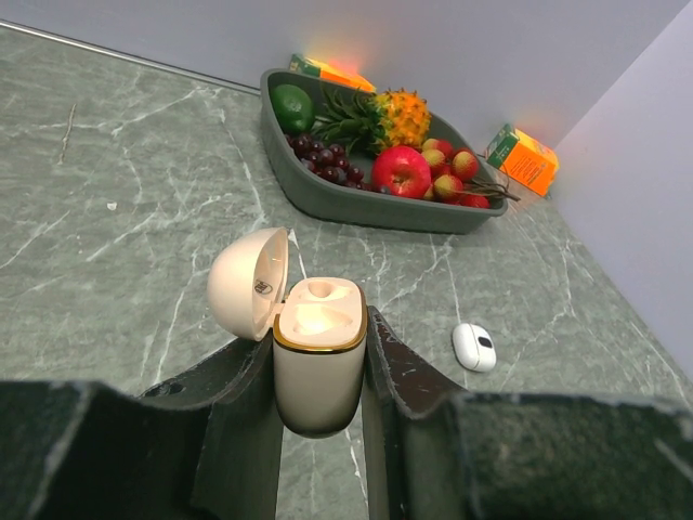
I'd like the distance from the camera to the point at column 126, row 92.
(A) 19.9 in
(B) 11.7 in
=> A
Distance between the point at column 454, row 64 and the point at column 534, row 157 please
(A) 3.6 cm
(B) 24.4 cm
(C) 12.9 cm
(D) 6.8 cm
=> B
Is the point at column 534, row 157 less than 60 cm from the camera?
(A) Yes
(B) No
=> B
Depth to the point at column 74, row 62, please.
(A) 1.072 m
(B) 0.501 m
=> B
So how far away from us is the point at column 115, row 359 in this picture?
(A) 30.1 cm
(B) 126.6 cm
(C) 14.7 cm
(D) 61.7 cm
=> A
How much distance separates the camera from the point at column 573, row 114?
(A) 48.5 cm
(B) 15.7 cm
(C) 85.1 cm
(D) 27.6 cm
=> C
